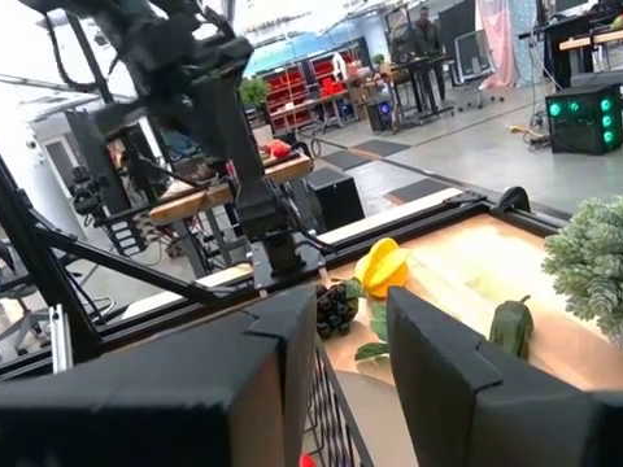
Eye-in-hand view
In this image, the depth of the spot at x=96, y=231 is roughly 201.0 cm.
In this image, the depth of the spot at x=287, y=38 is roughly 500.9 cm.
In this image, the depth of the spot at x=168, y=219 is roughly 193.2 cm.
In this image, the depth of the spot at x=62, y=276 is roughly 67.6 cm.
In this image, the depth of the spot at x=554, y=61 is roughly 355.7 cm.
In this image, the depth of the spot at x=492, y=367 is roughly 6.6 cm.
